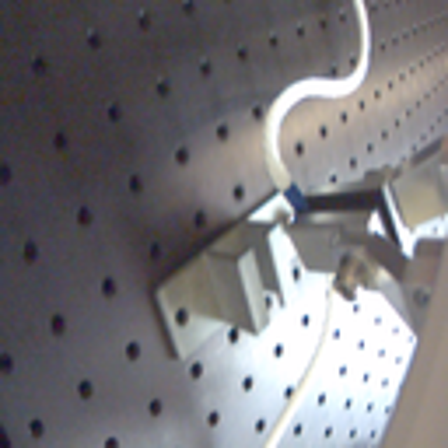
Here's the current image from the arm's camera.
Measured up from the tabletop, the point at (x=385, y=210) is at 9 centimeters.
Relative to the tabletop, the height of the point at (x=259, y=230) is 2 centimeters.
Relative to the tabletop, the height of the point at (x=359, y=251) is 9 centimeters.
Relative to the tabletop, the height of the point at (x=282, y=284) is 3 centimeters.
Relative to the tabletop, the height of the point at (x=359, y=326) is 0 centimeters.
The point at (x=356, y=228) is 8 centimeters above the tabletop.
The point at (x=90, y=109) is 0 centimeters above the tabletop.
